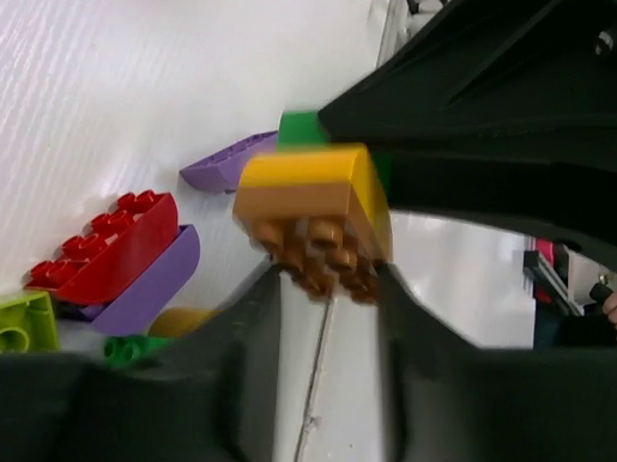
is the gripper right of the purple brick near (216, 172)
(A) Yes (B) No
Answer: A
distance from camera to the lime-green brick near (16, 322)?
(A) 35.1 centimeters (B) 17.5 centimeters
Answer: B
Should the TCP slide left or right to align with the lime-green brick near (16, 322)?
(A) left (B) right
Answer: A
Along the gripper's pointing direction, how far is the fingertip plane from the purple brick near (216, 172)?
(A) 5.3 centimeters (B) 3.0 centimeters (C) 9.4 centimeters
Answer: C
